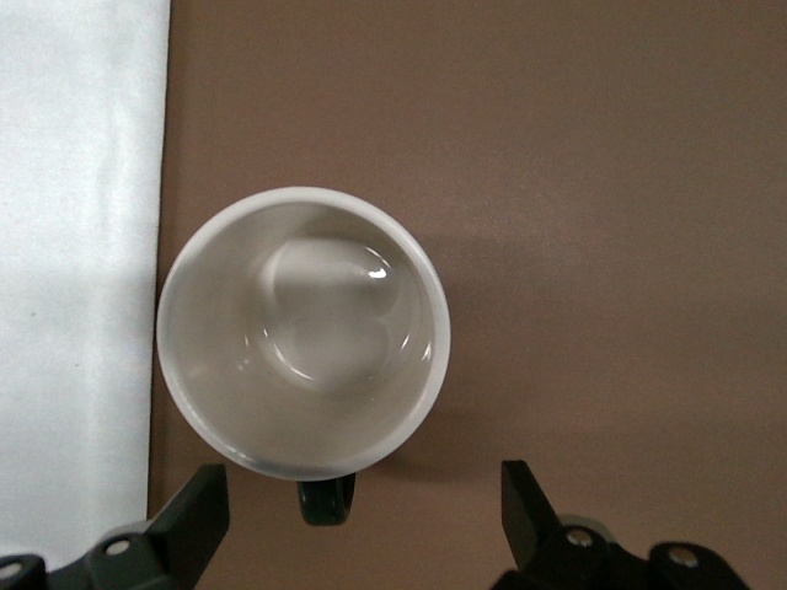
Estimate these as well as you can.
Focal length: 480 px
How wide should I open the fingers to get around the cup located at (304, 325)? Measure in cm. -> 9.8 cm
